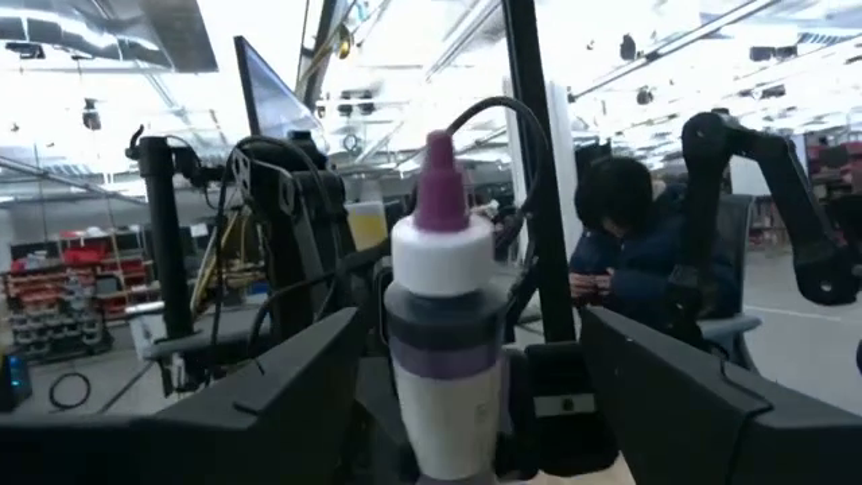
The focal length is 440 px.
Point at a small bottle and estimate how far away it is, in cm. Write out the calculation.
Position in the image: (445, 302)
Endpoints: (385, 306), (504, 309)
Size in the image = √((504 - 385)² + (309 - 306)²) = 119 px
True size ≈ 3.3 cm
Distance = focal length × true size / size in the image = 440 × 3.3 / 119 = 12.2 cm
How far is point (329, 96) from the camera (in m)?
4.922
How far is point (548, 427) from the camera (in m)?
0.214
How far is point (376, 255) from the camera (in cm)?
30.2
